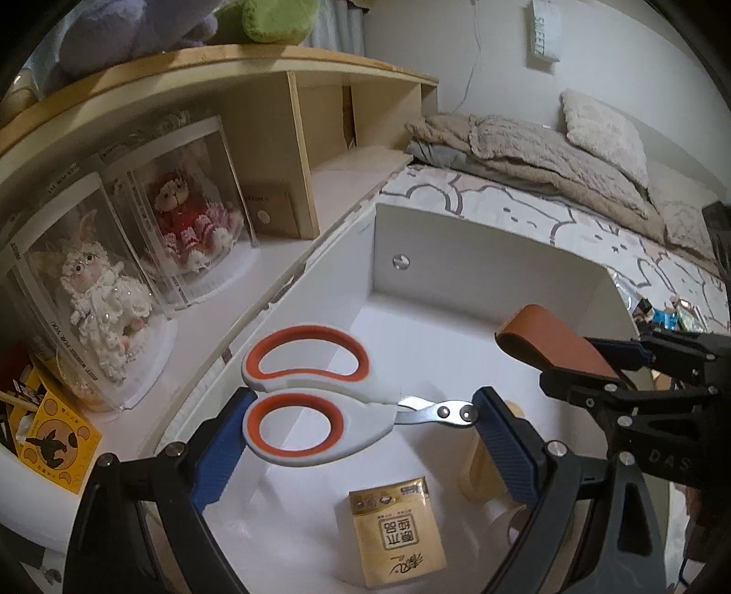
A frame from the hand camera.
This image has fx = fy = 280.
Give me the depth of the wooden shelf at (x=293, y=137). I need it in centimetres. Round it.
29 cm
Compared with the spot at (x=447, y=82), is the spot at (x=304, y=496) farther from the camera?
Nope
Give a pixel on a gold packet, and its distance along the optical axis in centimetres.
(x=398, y=530), 14 cm
